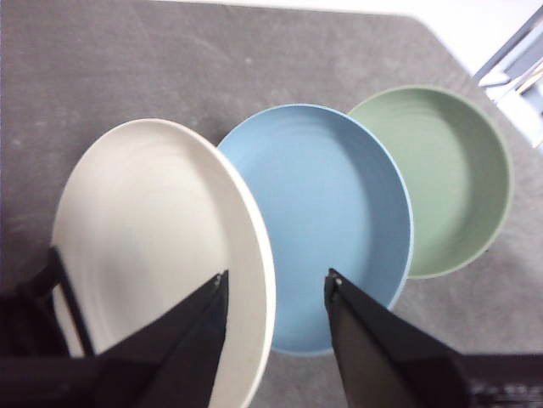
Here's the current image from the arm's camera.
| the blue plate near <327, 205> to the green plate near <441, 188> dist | 6.1 inches |
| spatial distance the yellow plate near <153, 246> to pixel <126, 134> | 3.0 inches |
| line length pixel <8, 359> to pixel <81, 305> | 9.5 inches |
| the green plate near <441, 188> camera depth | 15.9 inches |
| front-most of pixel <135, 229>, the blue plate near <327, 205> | pixel <135, 229> |
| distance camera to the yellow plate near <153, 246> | 10.4 inches |
